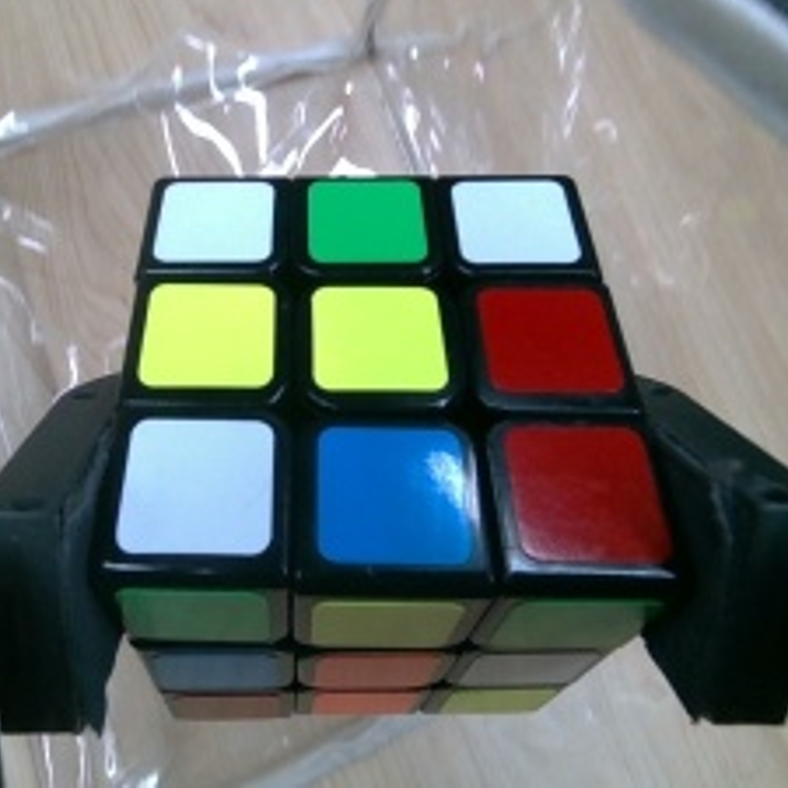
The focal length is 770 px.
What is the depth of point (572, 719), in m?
0.26
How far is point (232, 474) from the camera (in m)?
0.08
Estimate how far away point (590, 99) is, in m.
0.33
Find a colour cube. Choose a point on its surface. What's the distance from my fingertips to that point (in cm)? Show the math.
Where the fingertips would meet: pixel (360, 412), depth ≈ 11.2 cm
Colour cube: pixel (386, 541), depth ≈ 7.4 cm
Ahead = object depth - fingertip depth = 7.4 - 11.2 = -3.8 cm
Right of the fingertips ≈ 0.0 cm
Down from the fingertips ≈ 1.0 cm
Total distance = √(ahead² + right² + down²) = √((-3.8)² + 0.0² + 1.0²) = 3.9 cm
